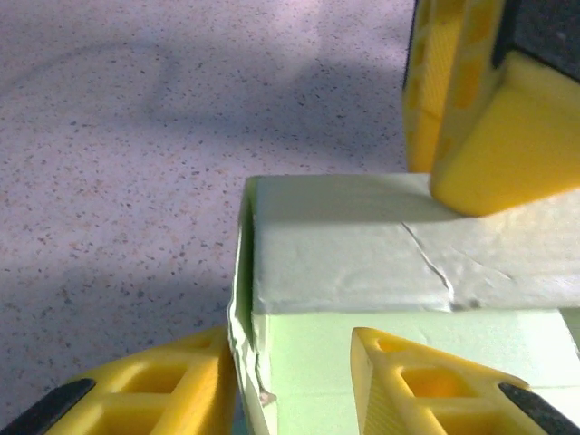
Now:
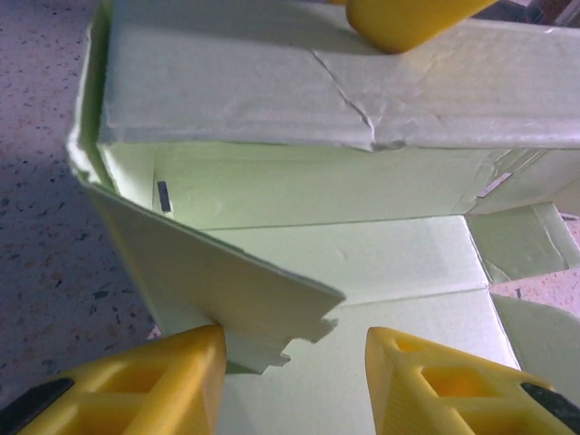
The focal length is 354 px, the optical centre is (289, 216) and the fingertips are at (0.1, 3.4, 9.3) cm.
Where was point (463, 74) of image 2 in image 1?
[535, 231]
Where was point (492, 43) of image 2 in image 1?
[565, 197]
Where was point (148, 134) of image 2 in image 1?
[286, 306]
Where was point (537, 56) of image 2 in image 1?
out of view
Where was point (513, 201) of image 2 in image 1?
out of view
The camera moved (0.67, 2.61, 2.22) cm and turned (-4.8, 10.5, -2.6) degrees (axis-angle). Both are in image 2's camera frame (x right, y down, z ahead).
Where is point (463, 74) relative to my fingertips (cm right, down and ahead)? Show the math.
Same point in image 1: (535, 231)
Lens distortion: small
Corrected for the turn = (535, 231) rotated by (4.8, -10.5, 2.6) degrees = (448, 210)
Disparity in y = 210 - 74 = 136 px
Pixels from centre = 210 - 216 = -6 px
Depth = (focal length * move down - pixels from centre * move ahead) / disparity = (354 * 2.61 - (-6) * 2.22) / 136 = (923.94 - (-13.32)) / 136 = 937.26 / 136 = 6.9 cm
Right of the camera = (x - centre x) * depth / focal length = (463 - 289) * 6.9 / 354 = 3.4 cm
Down from the camera = (y - centre y) * depth / focal length = (74 - 216) * 6.9 / 354 = -2.8 cm
Offset = (right, down, depth) - fingertips = (3.4, -2.8, 6.9) - (0.1, 3.4, 9.3) = (3.3, -6.2, -2.4) cm
If I closed now, would that point be between the fingertips? no
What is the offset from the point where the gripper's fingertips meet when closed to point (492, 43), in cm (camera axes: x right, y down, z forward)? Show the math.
Same point in image 1: (565, 197)
Lens distortion: small
Corrected for the turn = (565, 197) rotated by (4.8, -10.5, 2.6) degrees = (475, 181)
Disparity in y = 181 - 43 = 138 px
Pixels from centre = 181 - 216 = -35 px
Depth = (focal length * move down - pixels from centre * move ahead) / disparity = (354 * 2.61 - (-35) * 2.22) / 138 = (923.94 - (-77.7)) / 138 = 1001.64 / 138 = 7.3 cm
Right of the camera = (x - centre x) * depth / focal length = (492 - 289) * 7.3 / 354 = 4.2 cm
Down from the camera = (y - centre y) * depth / focal length = (43 - 216) * 7.3 / 354 = -3.6 cm
Offset = (right, down, depth) - fingertips = (4.2, -3.6, 7.3) - (0.1, 3.4, 9.3) = (4.1, -7.0, -2.0) cm
If I closed now, would that point be between the fingertips? no
